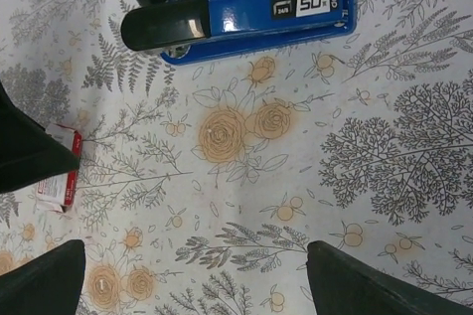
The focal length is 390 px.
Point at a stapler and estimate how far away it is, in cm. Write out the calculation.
Pixel: (190, 18)
Edge pixels: (132, 10), (356, 10)
Size in the image = 356 − 132 = 224 px
True size ≈ 14.5 cm
Depth = focal length × true size / size in the image = 390 × 14.5 / 224 = 25.2 cm
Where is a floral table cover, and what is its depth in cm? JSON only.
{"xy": [363, 142], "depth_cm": 24.9}
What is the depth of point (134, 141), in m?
0.341
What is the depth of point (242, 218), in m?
0.287
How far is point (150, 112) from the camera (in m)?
0.335
